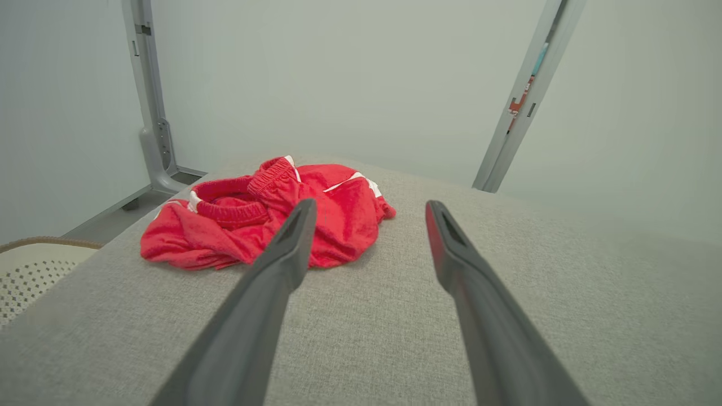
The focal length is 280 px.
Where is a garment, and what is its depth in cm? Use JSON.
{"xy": [254, 220], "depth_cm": 27.3}
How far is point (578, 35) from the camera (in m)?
0.592
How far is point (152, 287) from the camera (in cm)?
22.4
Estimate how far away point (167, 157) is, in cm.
89.0
